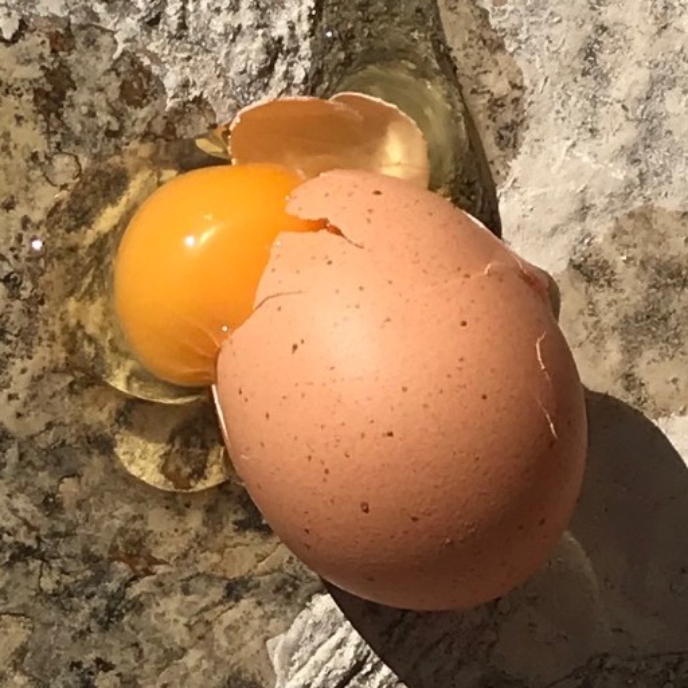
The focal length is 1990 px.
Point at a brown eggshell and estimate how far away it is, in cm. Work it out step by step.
Pixel: (405, 401)
Edges: (336, 171), (465, 606)
Span in the image = sqrt((465 - 336)**2 + (606 - 171)**2) = 454 px
Actual span ~ 5.1 cm
Depth = focal length * actual span / span in the image = 1990 * 5.1 / 454 = 22.4 cm
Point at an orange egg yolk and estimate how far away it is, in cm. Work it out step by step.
Pixel: (199, 264)
Edges: (143, 363), (255, 164)
Span in the image = sqrt((255 - 143)**2 + (363 - 164)**2) = 228 px
Actual span ~ 2.8 cm
Depth = focal length * actual span / span in the image = 1990 * 2.8 / 228 = 24.4 cm
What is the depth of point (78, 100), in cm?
26.2
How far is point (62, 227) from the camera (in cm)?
26.2
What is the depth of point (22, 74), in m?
0.262
